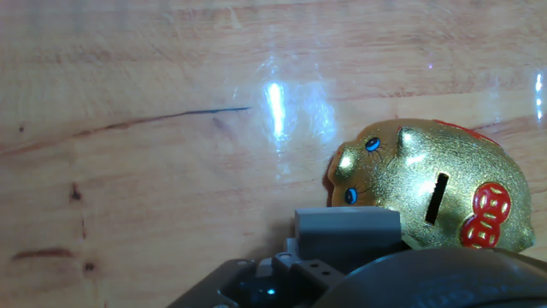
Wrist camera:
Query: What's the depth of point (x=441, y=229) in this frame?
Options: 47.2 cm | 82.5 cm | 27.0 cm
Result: 27.0 cm
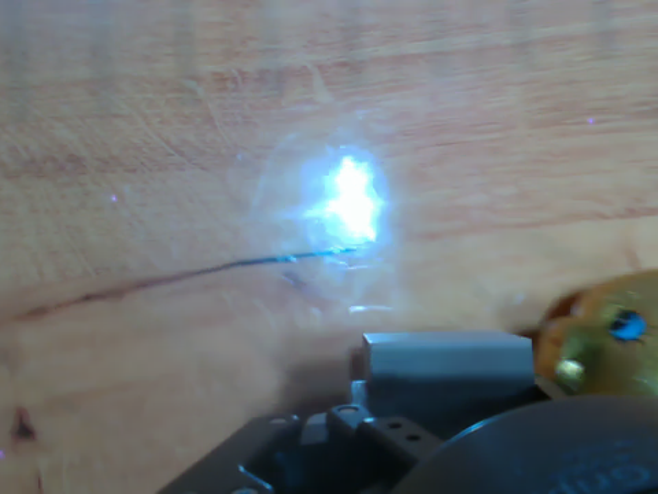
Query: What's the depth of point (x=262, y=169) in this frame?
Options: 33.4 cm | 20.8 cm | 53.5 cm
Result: 33.4 cm
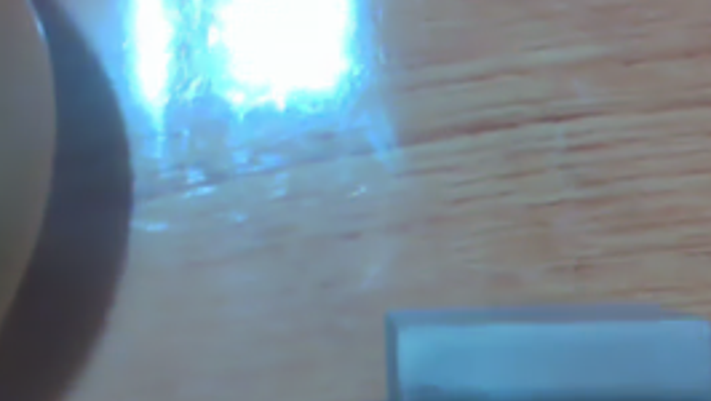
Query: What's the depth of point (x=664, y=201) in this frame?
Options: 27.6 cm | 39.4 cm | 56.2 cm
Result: 27.6 cm
